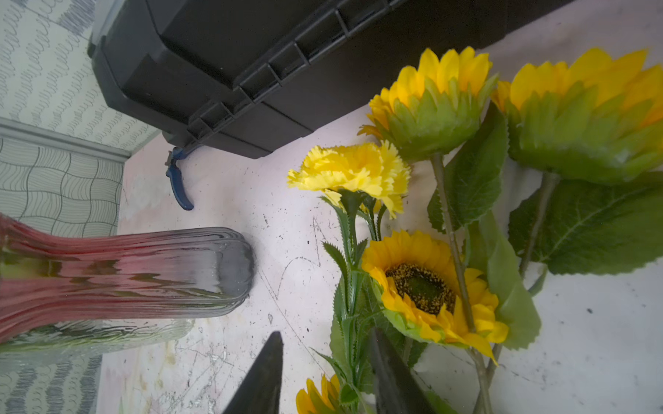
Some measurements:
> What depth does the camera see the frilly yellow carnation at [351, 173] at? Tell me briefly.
I'd estimate 129 mm.
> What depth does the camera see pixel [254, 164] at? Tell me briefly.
I'd estimate 346 mm.
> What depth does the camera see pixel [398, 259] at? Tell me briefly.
I'd estimate 187 mm.
